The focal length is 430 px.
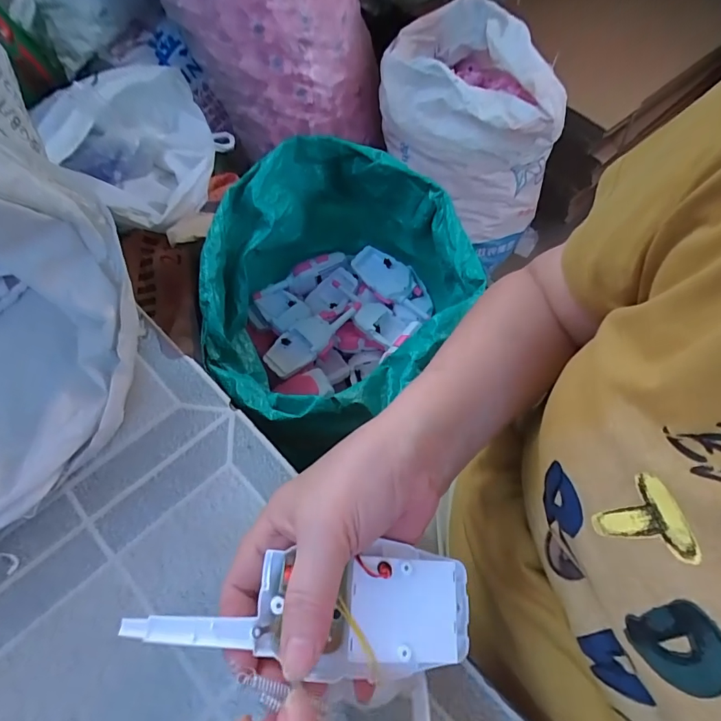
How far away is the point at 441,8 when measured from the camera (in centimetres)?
91.0

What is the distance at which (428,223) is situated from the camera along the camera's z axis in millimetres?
576

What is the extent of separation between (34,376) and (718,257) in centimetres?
41.4

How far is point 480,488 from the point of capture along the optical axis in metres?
0.346

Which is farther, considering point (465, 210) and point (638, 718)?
point (465, 210)

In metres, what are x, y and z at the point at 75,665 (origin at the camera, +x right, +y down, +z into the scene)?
(-0.164, 0.176, 0.247)

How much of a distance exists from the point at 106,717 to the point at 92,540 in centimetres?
9.6

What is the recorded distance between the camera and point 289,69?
88.8 centimetres

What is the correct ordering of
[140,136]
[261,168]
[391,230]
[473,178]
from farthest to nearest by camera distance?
[473,178] > [140,136] > [391,230] > [261,168]

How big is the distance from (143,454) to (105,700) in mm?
140

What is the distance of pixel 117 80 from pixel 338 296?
651 mm

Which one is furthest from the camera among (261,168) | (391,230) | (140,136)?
(140,136)

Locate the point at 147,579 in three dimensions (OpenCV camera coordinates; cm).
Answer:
(-13.4, 13.9, 27.1)

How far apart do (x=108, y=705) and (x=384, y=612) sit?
170 millimetres

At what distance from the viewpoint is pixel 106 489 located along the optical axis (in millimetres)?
294

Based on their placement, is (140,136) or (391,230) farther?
(140,136)

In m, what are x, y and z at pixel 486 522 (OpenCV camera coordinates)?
(0.096, 0.124, 0.328)

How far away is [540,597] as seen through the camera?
287mm

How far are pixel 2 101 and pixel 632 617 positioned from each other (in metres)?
0.489

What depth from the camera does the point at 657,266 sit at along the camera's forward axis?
0.713 ft

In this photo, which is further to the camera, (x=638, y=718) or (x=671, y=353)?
(x=638, y=718)

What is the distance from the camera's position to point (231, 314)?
0.560 metres

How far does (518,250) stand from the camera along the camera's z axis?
1366 millimetres
